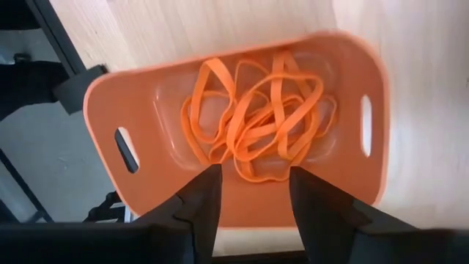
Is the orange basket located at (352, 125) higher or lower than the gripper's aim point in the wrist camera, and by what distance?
up 10 millimeters
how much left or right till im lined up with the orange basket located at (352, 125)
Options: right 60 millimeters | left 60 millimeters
right 60 millimeters
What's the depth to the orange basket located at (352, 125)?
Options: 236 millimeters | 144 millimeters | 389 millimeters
144 millimeters
